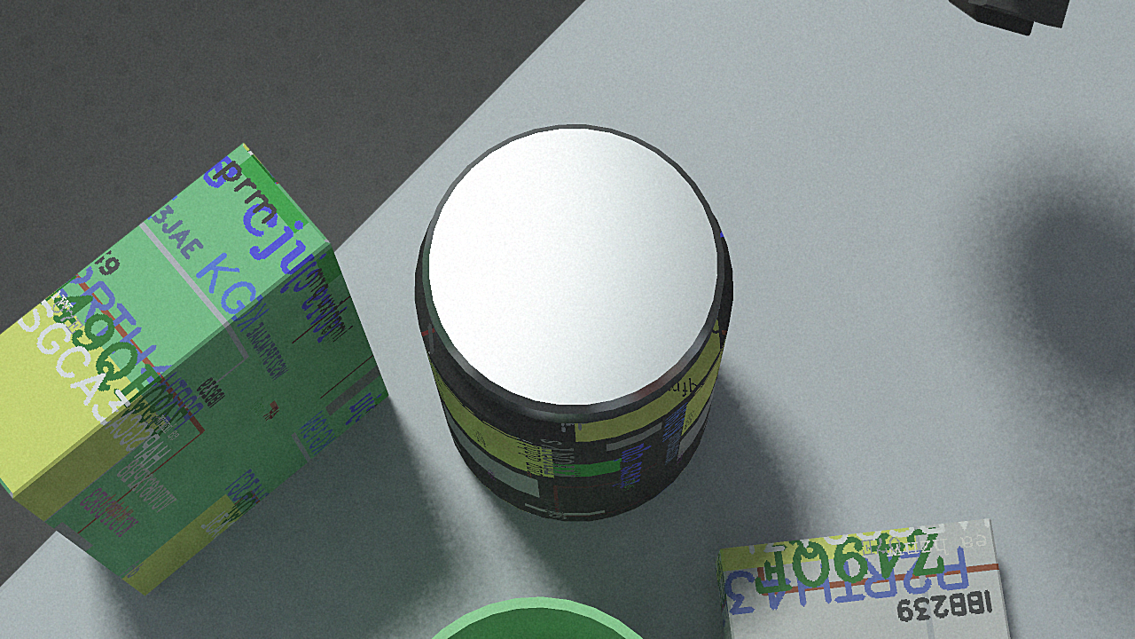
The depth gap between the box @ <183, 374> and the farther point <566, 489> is 9.3 cm.
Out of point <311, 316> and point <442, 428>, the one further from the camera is point <442, 428>.
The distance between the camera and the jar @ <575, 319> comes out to 58.3 cm.
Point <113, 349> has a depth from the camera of 56.0 cm.
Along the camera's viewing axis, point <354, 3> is 154.7 cm out.
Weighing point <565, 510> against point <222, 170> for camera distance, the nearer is point <222, 170>.
